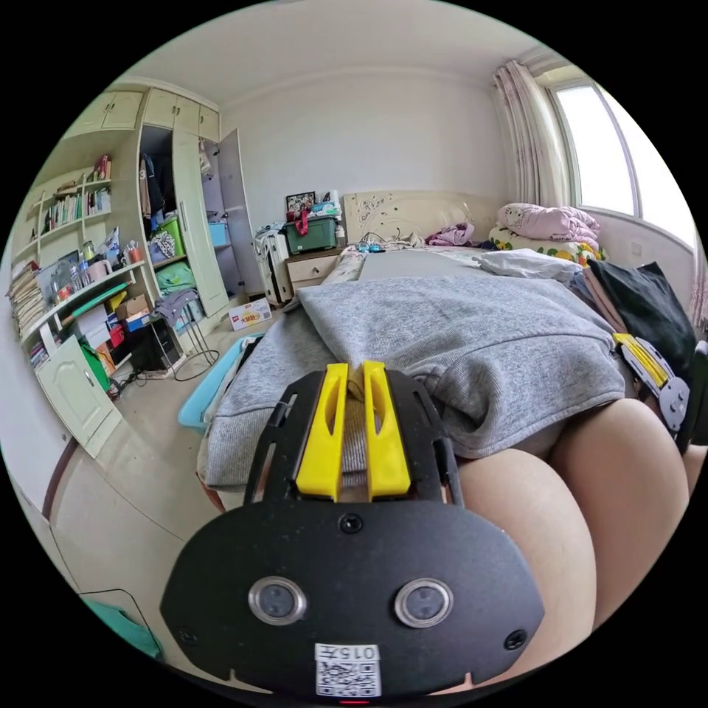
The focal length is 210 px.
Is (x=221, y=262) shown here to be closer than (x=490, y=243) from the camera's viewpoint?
No

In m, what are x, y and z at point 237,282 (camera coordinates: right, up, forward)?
(-1.681, 1.091, 2.524)

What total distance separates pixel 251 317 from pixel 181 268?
0.965 m

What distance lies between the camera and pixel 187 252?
5.068 feet

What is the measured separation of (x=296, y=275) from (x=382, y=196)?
138.9 cm

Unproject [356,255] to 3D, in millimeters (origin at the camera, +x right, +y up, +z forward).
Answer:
(-3, 863, 1583)

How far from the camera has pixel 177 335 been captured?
1.530 metres

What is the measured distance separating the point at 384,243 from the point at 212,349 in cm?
194.2

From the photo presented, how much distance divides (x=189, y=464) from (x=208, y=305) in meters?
1.893

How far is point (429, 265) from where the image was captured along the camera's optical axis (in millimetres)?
812

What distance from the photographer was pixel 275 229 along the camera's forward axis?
1766mm

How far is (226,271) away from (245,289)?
0.399m

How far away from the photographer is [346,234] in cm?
216.6

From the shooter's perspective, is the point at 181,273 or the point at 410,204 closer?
the point at 181,273

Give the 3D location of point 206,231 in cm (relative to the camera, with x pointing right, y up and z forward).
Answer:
(-176.2, 150.6, 174.7)

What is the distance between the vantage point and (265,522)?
45mm

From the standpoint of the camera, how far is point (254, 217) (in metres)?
2.039

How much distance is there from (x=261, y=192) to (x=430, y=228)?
2.112 meters

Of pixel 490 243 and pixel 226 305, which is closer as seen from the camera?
pixel 490 243

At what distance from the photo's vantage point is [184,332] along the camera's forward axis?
161.8 centimetres

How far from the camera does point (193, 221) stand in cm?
151.4
